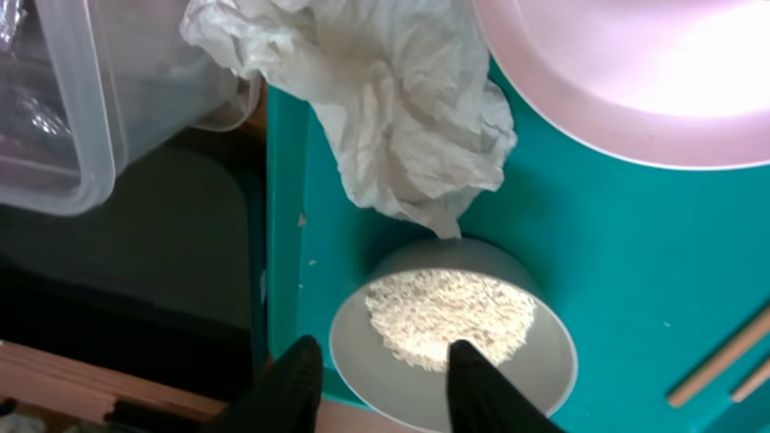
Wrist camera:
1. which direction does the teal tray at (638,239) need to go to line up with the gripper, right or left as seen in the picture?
left
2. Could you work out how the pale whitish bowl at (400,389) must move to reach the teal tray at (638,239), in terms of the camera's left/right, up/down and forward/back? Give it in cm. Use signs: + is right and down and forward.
[+11.6, -9.0, -3.7]
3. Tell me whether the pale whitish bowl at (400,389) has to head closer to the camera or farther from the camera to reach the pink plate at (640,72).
closer
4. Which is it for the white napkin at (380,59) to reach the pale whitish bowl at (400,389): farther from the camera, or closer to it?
farther
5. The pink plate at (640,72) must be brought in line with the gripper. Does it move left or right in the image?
left
